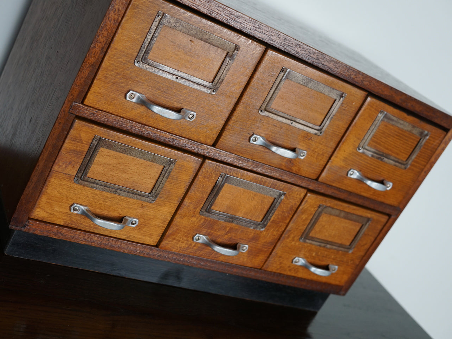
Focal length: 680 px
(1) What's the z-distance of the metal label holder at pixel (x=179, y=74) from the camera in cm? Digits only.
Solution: 77.1
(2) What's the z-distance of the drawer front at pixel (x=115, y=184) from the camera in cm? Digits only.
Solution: 80.6
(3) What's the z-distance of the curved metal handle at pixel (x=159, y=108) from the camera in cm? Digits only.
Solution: 77.0
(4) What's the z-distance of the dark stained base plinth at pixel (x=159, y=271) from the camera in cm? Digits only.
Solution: 91.2
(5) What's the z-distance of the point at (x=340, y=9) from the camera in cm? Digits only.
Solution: 119.6
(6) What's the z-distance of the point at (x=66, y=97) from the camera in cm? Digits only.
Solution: 74.0
